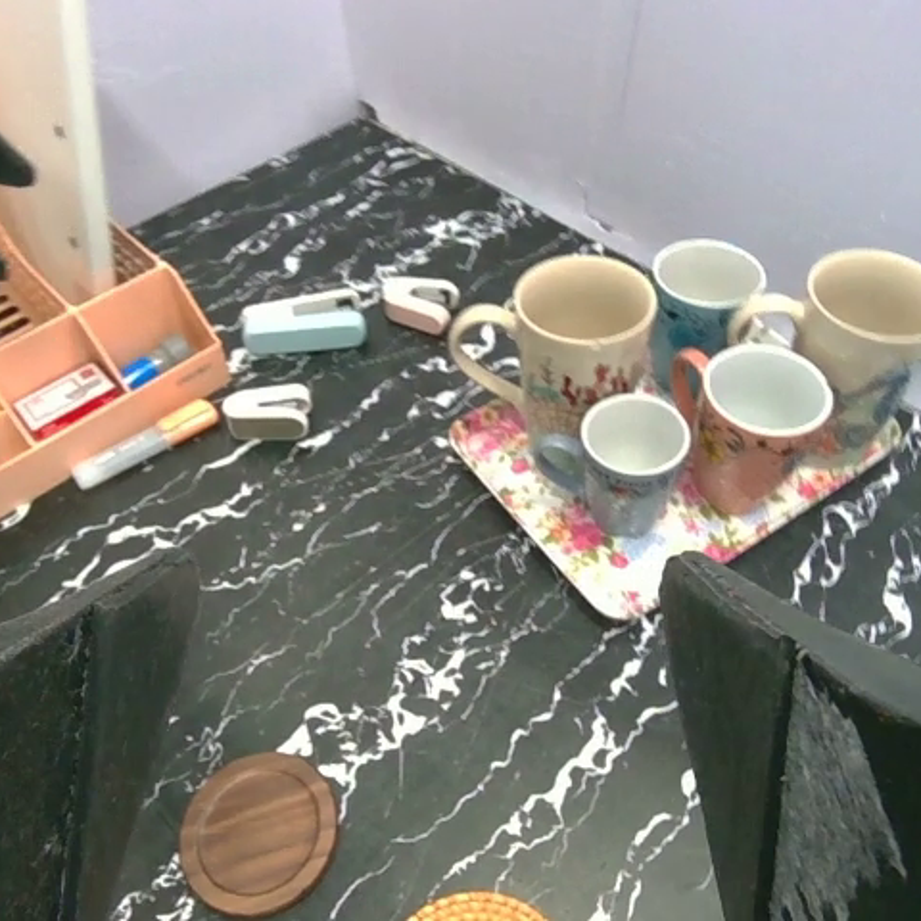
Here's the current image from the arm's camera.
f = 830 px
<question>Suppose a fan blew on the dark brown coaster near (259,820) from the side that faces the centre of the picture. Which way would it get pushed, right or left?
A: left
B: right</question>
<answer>A</answer>
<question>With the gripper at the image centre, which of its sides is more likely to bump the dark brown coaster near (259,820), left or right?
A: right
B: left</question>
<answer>B</answer>
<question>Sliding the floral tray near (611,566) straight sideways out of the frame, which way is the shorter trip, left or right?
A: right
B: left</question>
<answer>A</answer>
